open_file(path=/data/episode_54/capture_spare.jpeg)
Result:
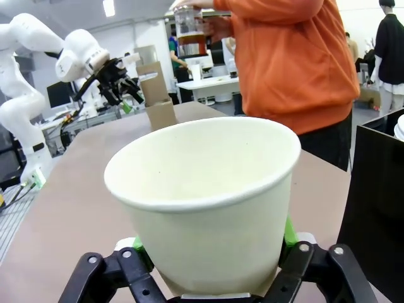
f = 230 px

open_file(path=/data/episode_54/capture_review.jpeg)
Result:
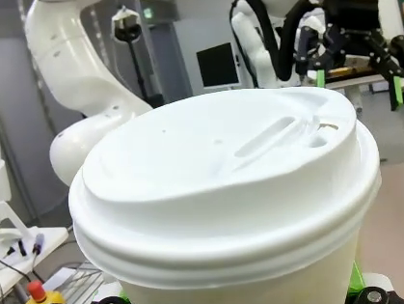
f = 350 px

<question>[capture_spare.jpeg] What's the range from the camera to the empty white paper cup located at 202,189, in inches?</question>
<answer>~5.5 inches.</answer>
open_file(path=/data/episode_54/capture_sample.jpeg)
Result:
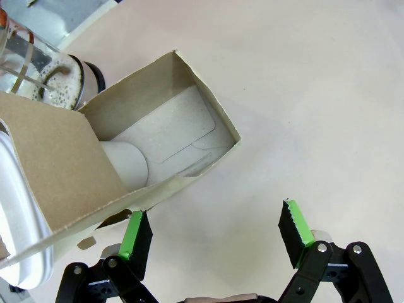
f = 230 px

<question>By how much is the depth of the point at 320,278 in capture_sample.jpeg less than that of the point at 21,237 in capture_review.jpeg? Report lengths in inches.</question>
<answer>32.9 inches.</answer>
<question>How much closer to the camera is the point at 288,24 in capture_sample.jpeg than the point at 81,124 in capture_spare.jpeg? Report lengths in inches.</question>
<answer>73.7 inches.</answer>
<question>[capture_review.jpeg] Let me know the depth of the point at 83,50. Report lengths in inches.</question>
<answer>~22.9 inches.</answer>
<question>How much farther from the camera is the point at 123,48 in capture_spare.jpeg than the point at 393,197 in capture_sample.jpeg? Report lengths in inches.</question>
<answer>215.4 inches.</answer>
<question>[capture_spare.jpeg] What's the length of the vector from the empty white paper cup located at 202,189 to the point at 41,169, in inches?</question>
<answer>~36.5 inches.</answer>
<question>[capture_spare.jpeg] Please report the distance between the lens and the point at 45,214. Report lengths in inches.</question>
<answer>~14.7 inches.</answer>
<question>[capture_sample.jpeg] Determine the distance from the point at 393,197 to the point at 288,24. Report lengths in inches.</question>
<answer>~9.9 inches.</answer>
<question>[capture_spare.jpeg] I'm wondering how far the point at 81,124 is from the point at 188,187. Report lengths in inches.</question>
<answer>~92.3 inches.</answer>
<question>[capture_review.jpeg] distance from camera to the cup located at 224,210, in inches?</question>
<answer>~2.6 inches.</answer>
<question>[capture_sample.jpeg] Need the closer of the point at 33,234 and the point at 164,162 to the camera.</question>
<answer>The point at 33,234.</answer>
